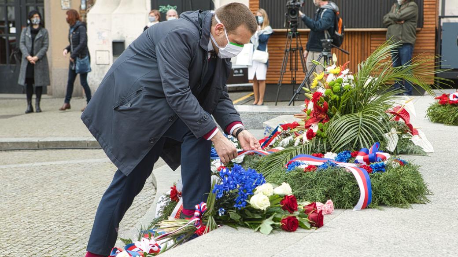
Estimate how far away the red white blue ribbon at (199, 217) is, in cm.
309.2
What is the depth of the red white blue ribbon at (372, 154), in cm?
392.8
